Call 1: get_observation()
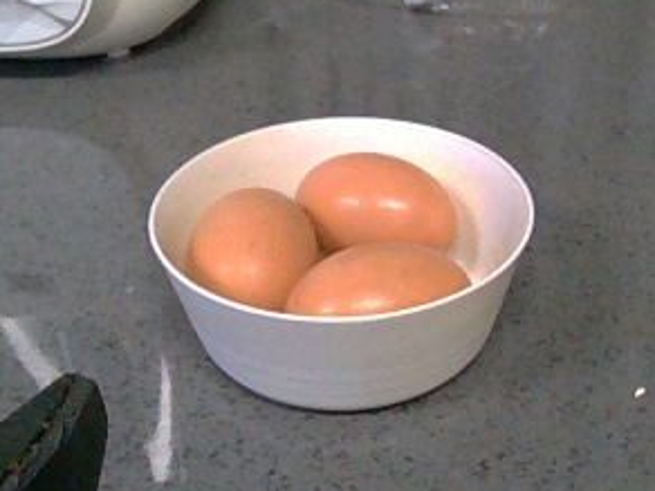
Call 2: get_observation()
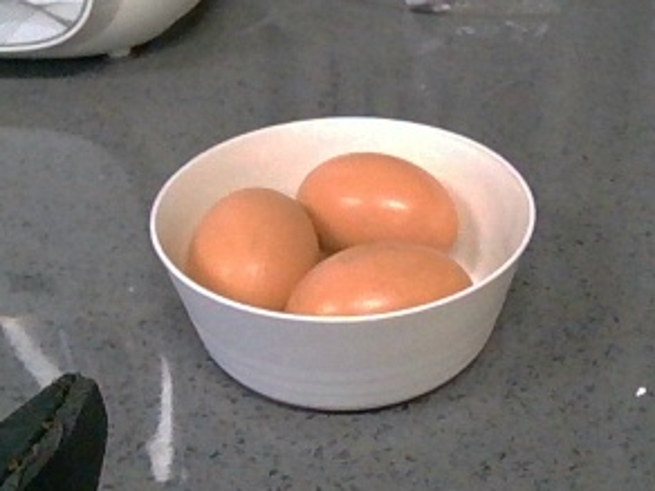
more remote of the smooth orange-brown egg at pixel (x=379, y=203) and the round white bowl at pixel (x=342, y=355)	smooth orange-brown egg
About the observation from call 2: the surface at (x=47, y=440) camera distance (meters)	0.090
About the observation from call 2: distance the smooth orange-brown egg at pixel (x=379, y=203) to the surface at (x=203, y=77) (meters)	0.228
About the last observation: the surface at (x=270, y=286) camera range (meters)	0.267
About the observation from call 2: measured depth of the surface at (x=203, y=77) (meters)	0.492
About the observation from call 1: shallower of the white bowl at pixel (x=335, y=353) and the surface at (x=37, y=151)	white bowl at pixel (x=335, y=353)
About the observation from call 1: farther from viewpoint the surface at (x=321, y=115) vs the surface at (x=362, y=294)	surface at (x=321, y=115)
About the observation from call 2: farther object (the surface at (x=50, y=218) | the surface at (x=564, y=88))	surface at (x=564, y=88)
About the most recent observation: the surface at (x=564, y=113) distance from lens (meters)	0.437
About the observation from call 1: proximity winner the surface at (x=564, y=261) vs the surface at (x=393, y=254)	surface at (x=393, y=254)
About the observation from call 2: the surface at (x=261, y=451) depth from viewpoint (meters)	0.257
